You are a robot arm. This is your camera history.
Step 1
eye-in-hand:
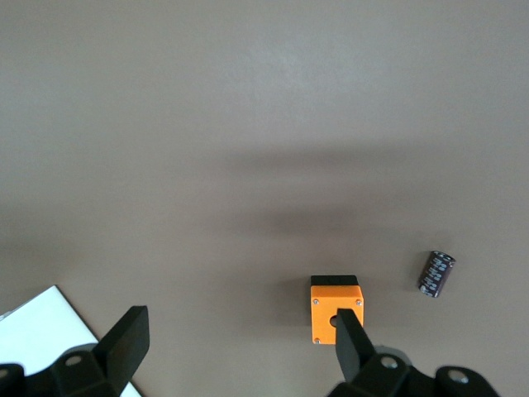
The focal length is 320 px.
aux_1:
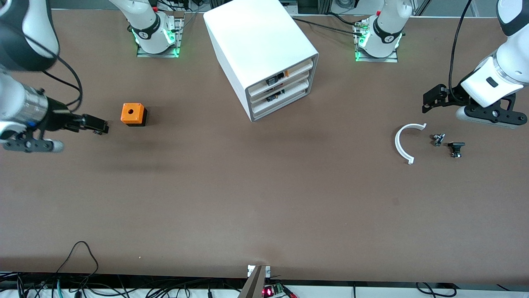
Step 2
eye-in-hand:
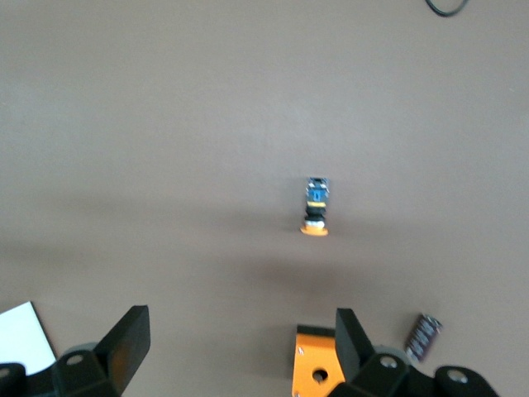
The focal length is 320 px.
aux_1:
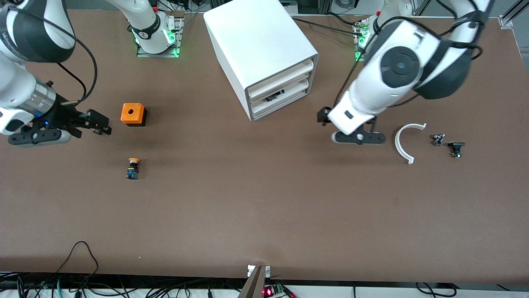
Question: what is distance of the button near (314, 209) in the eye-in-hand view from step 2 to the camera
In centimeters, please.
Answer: Roughly 44.3 cm

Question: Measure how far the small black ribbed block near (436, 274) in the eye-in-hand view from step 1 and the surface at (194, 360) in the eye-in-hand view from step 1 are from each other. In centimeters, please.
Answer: Roughly 43.9 cm

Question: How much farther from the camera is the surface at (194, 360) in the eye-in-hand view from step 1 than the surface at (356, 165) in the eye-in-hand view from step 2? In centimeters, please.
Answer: 12.0 cm

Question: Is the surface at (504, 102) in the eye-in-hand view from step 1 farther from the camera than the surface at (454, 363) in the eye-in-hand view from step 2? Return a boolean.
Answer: False

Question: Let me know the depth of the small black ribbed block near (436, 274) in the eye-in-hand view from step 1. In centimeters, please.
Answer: Roughly 45.4 cm

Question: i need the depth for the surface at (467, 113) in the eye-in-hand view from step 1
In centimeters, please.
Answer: Roughly 41.4 cm

